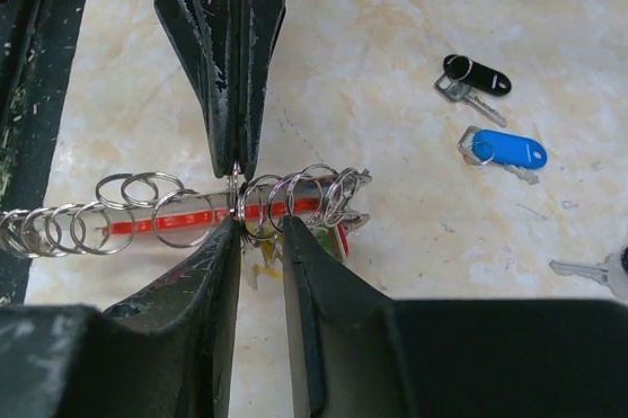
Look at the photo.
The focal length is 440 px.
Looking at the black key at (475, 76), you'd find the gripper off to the left in this shot.
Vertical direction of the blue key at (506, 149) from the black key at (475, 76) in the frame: down
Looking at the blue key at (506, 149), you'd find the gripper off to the left in this shot.
